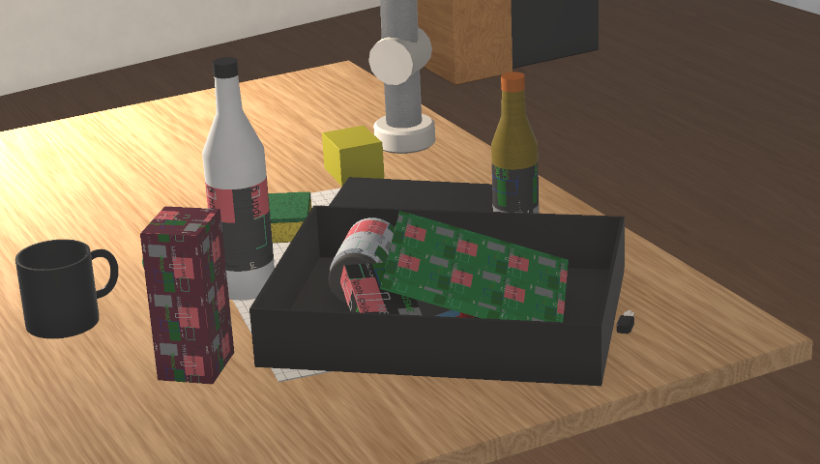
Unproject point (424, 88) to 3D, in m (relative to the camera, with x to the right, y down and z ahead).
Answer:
(0.043, -0.440, 5.311)

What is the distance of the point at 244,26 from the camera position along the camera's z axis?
5852mm

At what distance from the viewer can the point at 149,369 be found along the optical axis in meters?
2.010

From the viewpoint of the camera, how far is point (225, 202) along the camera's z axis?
2.109m

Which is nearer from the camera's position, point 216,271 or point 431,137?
point 216,271

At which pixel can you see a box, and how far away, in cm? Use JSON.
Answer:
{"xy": [353, 154], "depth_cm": 247.9}

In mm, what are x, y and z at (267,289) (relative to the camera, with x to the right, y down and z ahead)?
(-167, 67, 2023)

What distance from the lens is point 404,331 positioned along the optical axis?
194.1 cm

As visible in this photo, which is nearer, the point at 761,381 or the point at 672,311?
the point at 672,311

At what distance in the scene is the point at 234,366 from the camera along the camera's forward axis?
2007 millimetres

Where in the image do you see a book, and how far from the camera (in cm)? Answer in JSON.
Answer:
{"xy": [473, 273], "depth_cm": 205.3}

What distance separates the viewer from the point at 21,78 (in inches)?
214.78

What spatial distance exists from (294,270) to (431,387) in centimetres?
28.8

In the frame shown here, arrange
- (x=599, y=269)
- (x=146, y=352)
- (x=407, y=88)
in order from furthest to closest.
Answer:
(x=407, y=88) → (x=599, y=269) → (x=146, y=352)

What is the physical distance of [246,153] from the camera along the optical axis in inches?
82.31

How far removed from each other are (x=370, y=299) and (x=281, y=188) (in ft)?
1.725

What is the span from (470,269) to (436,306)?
0.271ft

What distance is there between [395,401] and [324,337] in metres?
0.117

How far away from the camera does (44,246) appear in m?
2.135
